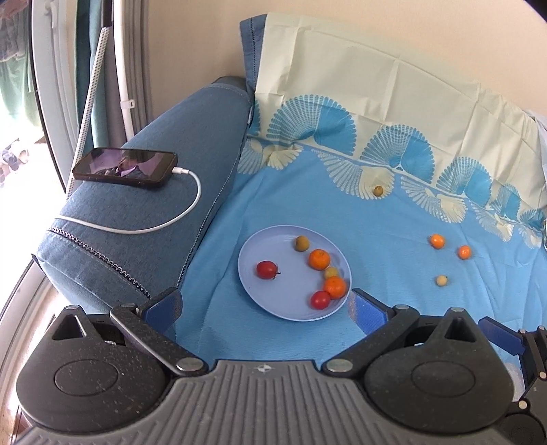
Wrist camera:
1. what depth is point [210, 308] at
13.8 inches
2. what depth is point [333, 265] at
17.4 inches
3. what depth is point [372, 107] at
24.2 inches
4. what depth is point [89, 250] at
8.6 inches
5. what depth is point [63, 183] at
31.3 inches
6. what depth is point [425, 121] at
24.1 inches
